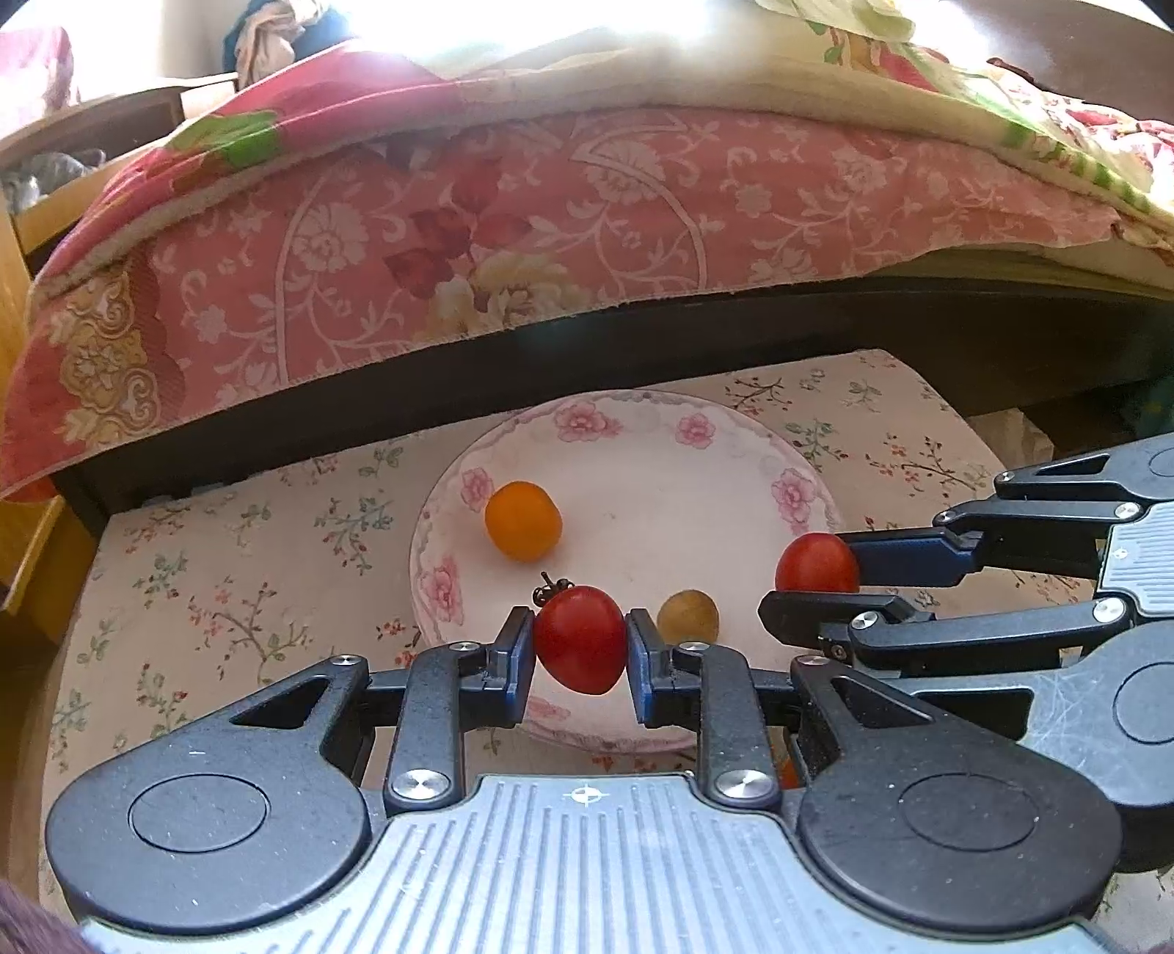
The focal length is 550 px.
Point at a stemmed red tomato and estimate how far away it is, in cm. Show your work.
Position in the image: (579, 649)
Opposite edges: (579, 585), (581, 693)
Size in the image = √((581 - 579)² + (693 - 585)²) = 108 px
True size ≈ 2.9 cm
Depth = focal length · true size / size in the image = 550 · 2.9 / 108 = 14.8 cm
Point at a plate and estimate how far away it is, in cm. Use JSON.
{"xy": [799, 492], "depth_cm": 23.6}
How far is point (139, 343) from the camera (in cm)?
23.7
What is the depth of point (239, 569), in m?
0.254
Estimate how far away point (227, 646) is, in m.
0.221
